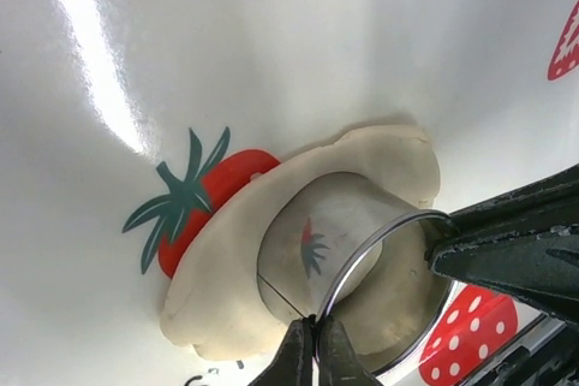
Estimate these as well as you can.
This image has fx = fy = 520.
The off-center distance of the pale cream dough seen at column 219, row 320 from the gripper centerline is 30 millimeters to the left.
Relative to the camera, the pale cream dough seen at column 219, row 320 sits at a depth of 157 millimeters.
